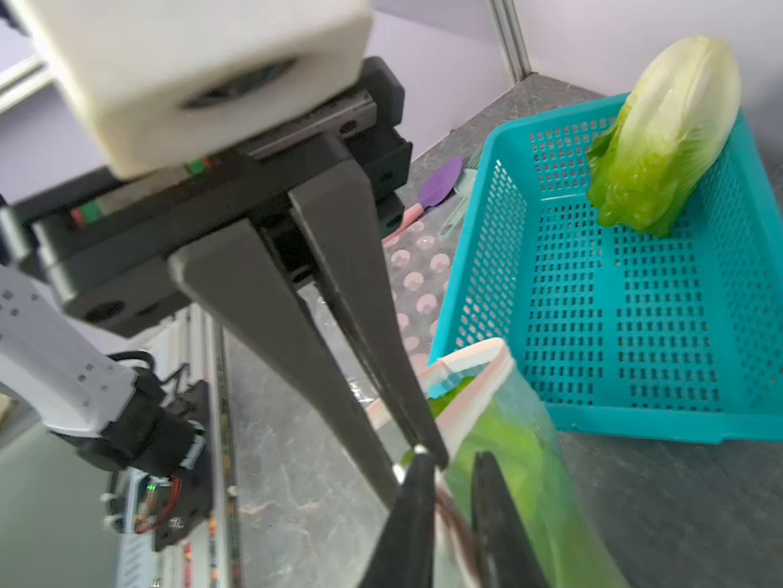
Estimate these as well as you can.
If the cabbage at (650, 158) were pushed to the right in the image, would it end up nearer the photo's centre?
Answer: no
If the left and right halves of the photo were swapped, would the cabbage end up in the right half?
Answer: no
